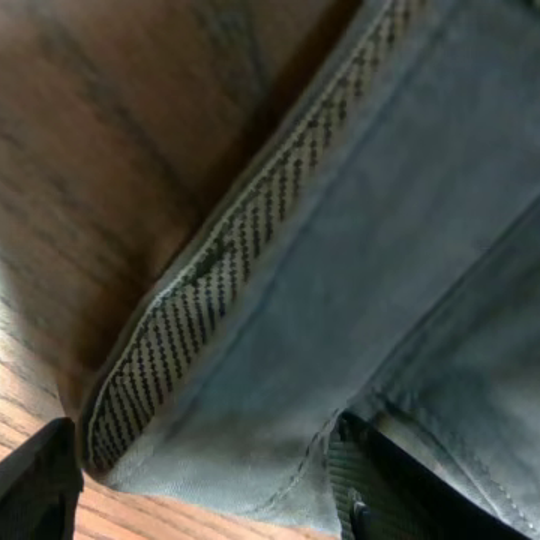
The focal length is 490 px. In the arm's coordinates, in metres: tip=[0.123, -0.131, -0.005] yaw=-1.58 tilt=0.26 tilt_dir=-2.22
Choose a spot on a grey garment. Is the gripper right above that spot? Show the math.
Grey garment: at (461, 300)
Where the gripper would land: (201, 442)
Gap right in the image ≈ 0.051 m
Gap up in the image ≈ 0.025 m
Image right, in the arm's axes = (cos(yaw), sin(yaw)) = (cos(-1.58), sin(-1.58)) = (-0.009, -1.000)
Image up, in the arm's axes = (-sin(yaw), cos(yaw)) = (1.000, -0.009)
Move = gap right × image right + gap up × image up = 0.051 × (-0.009, -1.000) + 0.025 × (1.000, -0.009) = (0.025, -0.051) m
Target = tip + move = (0.123, -0.131) + (0.025, -0.051) = (0.148, -0.182) m
Length of the move = √(0.025² + (-0.051)²) = 0.057 m
Lined up (within 0.02 m)? 0.057 ≥ 0.02, so no
